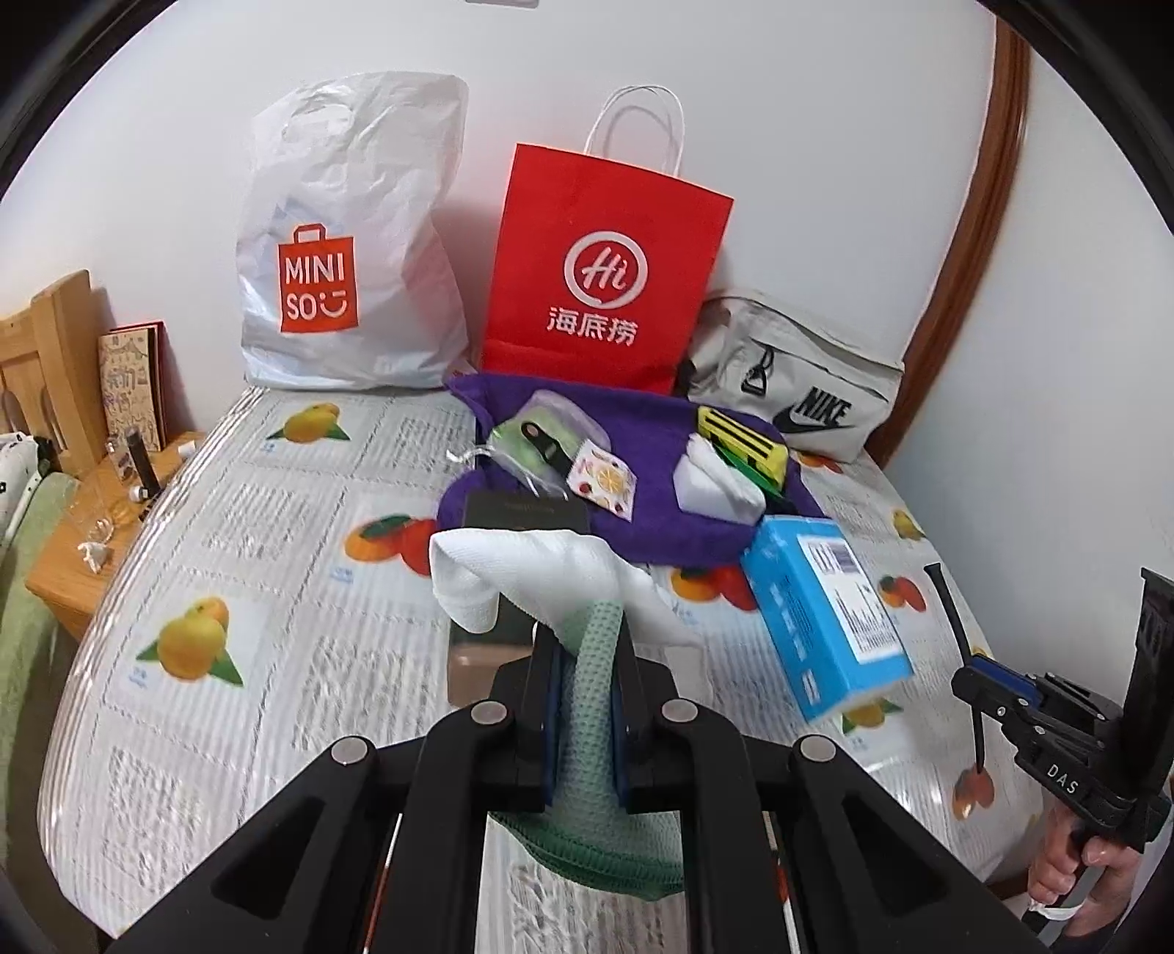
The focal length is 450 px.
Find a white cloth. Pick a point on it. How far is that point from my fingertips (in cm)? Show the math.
Where the fingertips would meet: at (578, 627), depth: about 13.1 cm
White cloth: at (706, 485), depth: about 39.0 cm
Ahead = object depth - fingertip depth = 39.0 - 13.1 = 25.9 cm
Right of the fingertips: about 11.3 cm
Down from the fingertips: about -5.7 cm
Distance = sqrt(ahead^2 + right^2 + down^2) = sqrt(25.9^2 + 11.3^2 + (-5.7)^2) = 28.8 cm
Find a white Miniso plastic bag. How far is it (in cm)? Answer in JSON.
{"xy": [348, 286], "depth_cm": 31.9}
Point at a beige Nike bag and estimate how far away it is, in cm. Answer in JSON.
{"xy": [764, 359], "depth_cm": 49.6}
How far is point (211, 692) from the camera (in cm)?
18.2
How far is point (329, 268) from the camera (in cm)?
30.3
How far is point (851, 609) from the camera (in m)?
0.281
